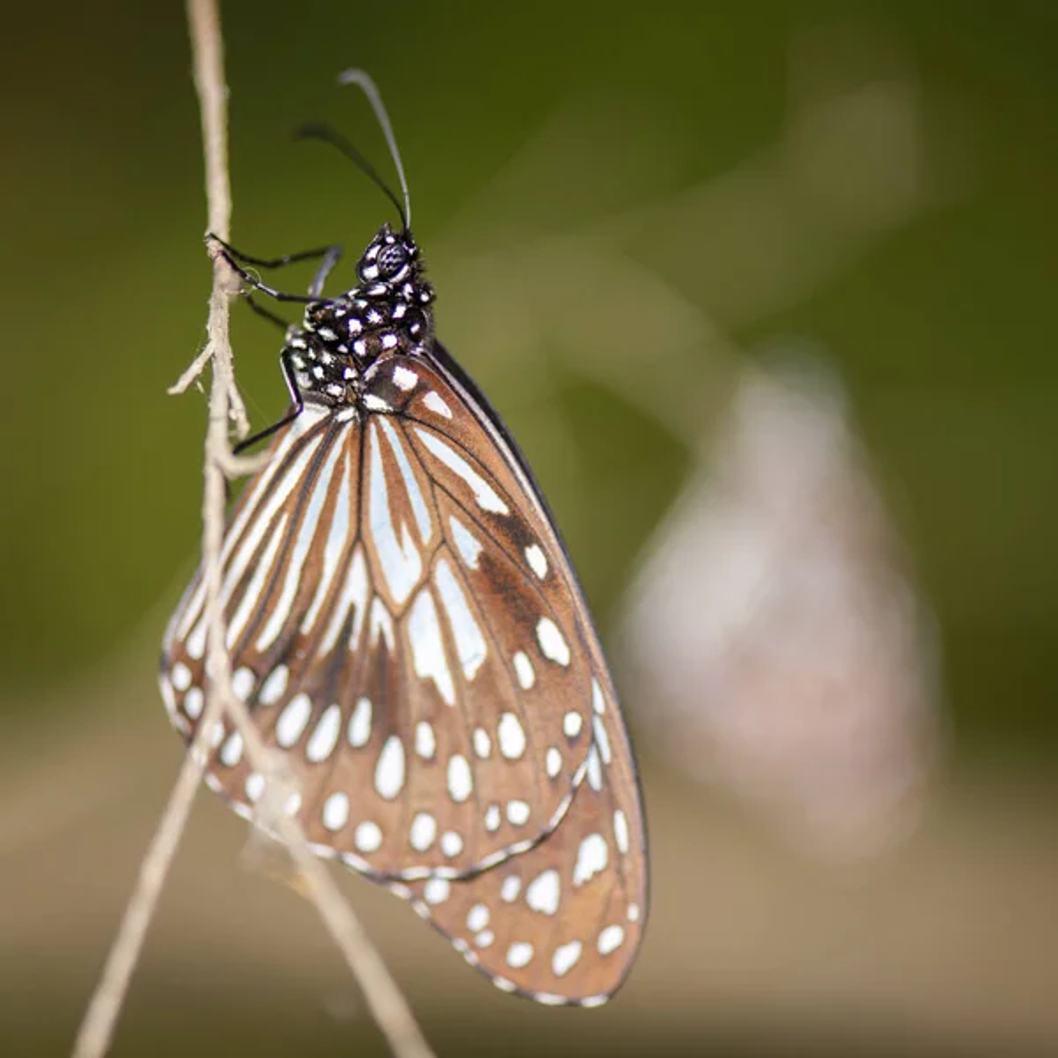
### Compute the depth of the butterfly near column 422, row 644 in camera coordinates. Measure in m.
0.118 m

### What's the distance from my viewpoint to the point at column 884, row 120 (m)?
0.167 m

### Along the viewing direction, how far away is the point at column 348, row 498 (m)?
0.119 m

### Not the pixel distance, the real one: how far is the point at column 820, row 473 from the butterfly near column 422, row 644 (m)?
0.065 m

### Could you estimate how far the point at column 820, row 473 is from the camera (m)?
0.171 m

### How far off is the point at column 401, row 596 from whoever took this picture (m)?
0.118 m

